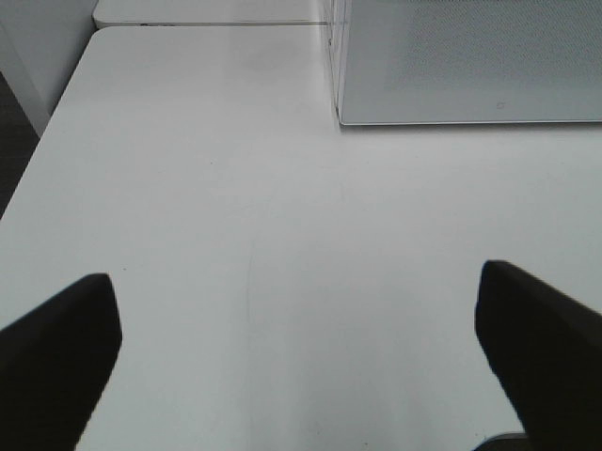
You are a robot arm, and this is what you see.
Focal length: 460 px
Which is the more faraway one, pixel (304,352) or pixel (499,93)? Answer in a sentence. Pixel (499,93) is the more distant one.
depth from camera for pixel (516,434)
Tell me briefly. About 33.5 cm from the camera.
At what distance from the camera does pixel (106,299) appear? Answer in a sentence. I'd say 11.3 cm.
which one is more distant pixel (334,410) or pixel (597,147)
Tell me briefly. Pixel (597,147).
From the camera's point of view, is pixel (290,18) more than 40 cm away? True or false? True.
